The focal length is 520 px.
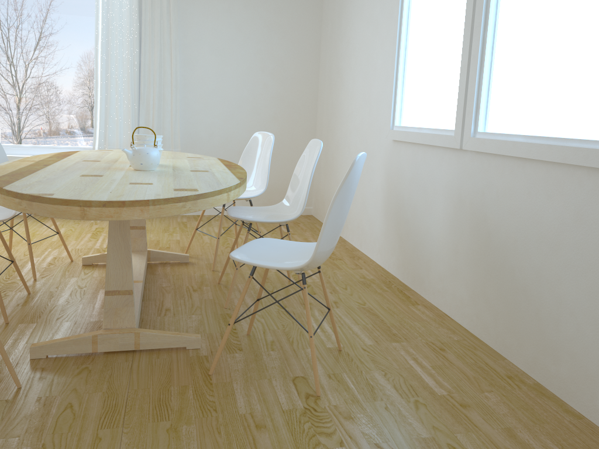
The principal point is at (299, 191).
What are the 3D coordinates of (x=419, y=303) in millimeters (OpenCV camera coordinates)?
(685, 638, 2951)

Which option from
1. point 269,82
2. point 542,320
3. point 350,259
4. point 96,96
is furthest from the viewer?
point 269,82

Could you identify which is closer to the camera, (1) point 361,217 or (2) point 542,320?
(2) point 542,320

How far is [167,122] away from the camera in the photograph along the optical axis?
192 inches

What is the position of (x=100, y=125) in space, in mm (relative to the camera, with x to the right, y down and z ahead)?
(-1813, -605, 4713)

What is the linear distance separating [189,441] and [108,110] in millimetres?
3696

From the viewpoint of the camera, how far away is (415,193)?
3173mm

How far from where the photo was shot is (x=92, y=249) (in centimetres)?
374

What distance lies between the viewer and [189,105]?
497 centimetres

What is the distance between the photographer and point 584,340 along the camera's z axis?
1.88 meters

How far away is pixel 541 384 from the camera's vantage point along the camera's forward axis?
2.09 metres

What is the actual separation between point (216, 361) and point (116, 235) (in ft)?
2.15

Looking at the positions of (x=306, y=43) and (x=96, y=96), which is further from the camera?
(x=306, y=43)

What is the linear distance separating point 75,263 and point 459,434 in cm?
261

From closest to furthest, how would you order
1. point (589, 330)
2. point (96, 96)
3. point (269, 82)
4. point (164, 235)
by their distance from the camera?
point (589, 330) < point (164, 235) < point (96, 96) < point (269, 82)

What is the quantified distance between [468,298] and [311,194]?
294 cm

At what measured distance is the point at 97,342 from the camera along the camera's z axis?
2146mm

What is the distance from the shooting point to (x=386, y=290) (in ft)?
10.3

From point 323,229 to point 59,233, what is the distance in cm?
224

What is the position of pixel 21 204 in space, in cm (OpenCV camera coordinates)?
(-94, 4, 174)

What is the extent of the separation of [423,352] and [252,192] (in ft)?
5.72

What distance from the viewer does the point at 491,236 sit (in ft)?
7.95
